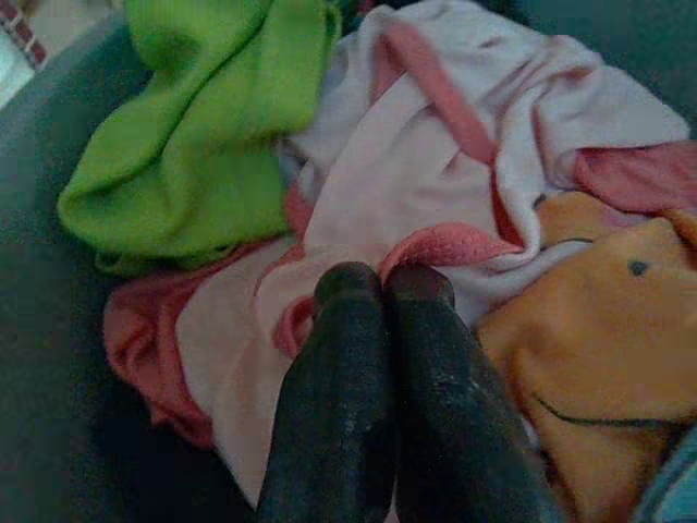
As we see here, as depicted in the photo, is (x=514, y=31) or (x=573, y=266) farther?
(x=514, y=31)

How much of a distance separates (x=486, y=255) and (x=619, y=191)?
60 mm

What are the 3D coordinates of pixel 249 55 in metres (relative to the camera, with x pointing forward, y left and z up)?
(0.151, 0.035, 0.071)

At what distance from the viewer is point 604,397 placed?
98 mm

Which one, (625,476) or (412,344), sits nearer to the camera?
(412,344)

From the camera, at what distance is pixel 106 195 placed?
6.12 inches

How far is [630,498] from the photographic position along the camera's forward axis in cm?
9.2

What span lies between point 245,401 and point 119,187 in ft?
0.289

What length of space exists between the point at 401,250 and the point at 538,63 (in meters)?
0.104

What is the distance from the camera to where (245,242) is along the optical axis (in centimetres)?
16.4

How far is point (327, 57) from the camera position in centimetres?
16.0

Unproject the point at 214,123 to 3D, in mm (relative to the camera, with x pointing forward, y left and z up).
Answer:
(147, 46, 46)

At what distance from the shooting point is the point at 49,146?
16.2 cm

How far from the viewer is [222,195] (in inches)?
6.17

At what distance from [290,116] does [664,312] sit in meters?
0.123

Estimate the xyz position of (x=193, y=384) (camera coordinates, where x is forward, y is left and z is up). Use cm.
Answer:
(15.1, 5.4, -4.2)

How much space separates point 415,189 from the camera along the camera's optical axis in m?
0.139

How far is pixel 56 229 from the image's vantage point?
6.40 inches

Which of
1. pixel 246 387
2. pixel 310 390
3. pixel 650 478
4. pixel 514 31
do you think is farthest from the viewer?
pixel 514 31

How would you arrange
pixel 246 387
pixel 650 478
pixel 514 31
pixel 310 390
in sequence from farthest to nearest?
pixel 514 31 > pixel 246 387 > pixel 650 478 > pixel 310 390

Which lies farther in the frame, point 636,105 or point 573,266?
point 636,105

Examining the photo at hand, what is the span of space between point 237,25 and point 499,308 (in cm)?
12.8

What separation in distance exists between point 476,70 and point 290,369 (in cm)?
13.2
